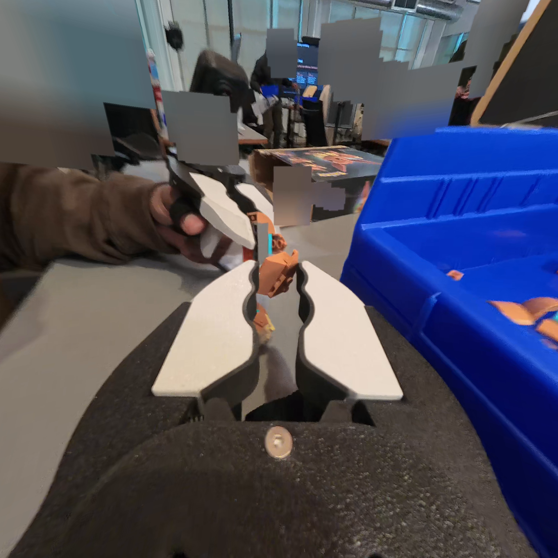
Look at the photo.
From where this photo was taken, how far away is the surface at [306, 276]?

4.4 inches

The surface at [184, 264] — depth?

12.6 inches

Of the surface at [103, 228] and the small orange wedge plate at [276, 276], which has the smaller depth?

The small orange wedge plate at [276, 276]

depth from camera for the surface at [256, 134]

76.3 inches

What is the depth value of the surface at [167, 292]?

10.8 inches

